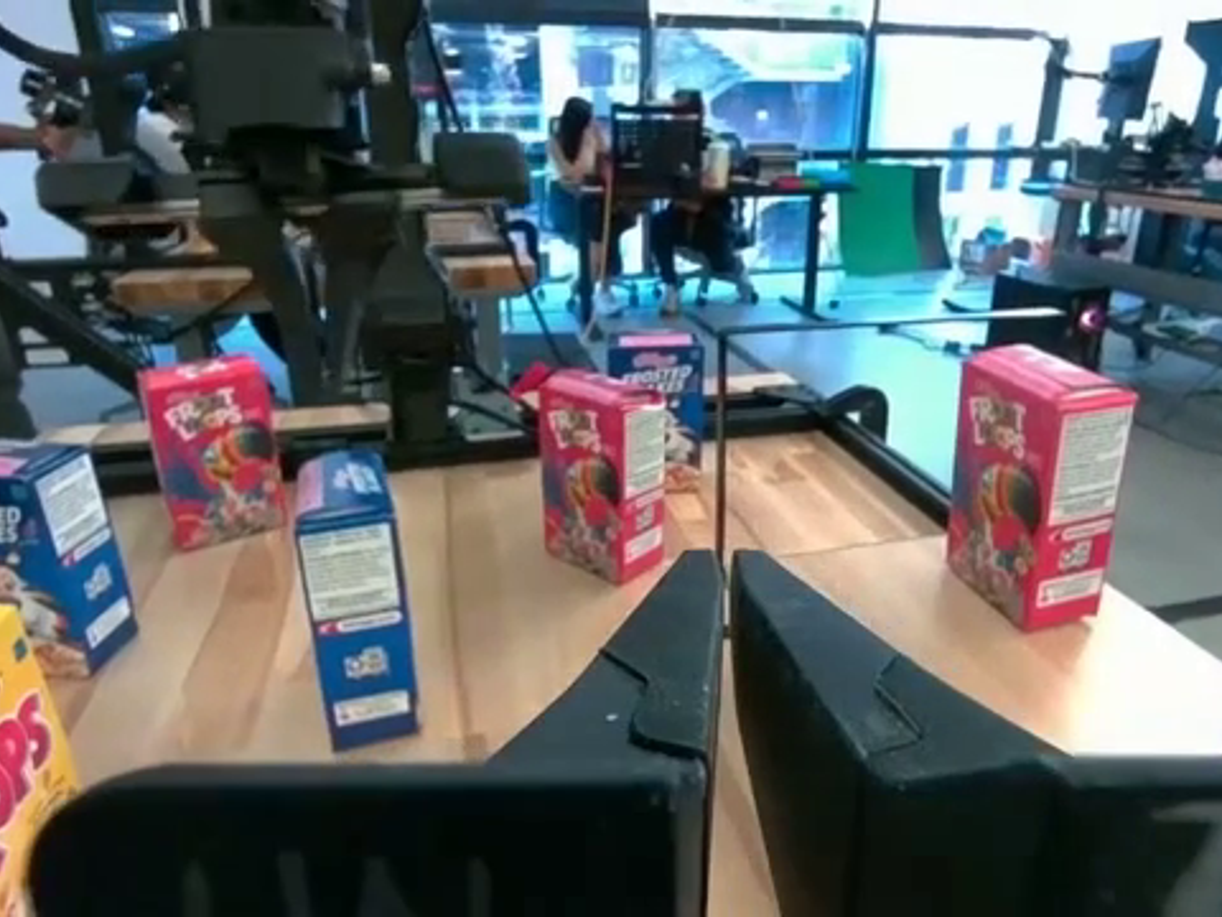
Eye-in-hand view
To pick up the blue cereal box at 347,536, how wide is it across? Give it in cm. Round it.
4 cm

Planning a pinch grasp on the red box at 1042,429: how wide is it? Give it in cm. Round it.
8 cm

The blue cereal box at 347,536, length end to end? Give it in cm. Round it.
14 cm

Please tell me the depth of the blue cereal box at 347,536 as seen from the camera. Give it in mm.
351 mm

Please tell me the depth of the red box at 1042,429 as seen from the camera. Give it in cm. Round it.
37 cm

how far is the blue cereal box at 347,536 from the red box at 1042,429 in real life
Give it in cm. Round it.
31 cm

